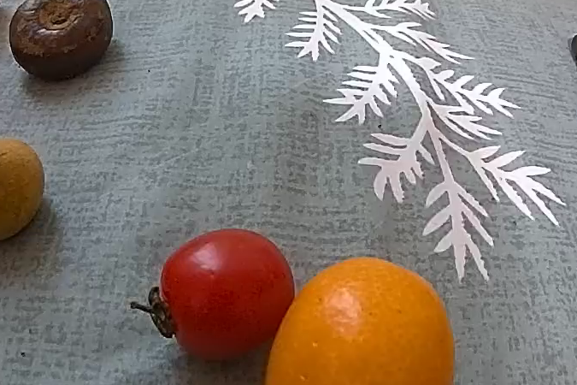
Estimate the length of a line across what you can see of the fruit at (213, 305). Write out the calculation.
Physical size ≈ 2.9 cm
Endpoints: (181, 346), (266, 239)
Size in pixels = √((266 − 181)² + (346 − 239)²) = 137 px
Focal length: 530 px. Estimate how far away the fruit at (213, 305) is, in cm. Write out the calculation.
Depth = focal length × physical size / size in pixels = 530 × 2.9 / 137 = 11.2 cm
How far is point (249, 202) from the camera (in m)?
0.144
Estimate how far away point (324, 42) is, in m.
0.188
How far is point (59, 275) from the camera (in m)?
0.134
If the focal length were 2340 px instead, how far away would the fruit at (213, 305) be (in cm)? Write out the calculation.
Depth = focal length × physical size / size in pixels = 2340 × 2.9 / 137 = 49.5 cm
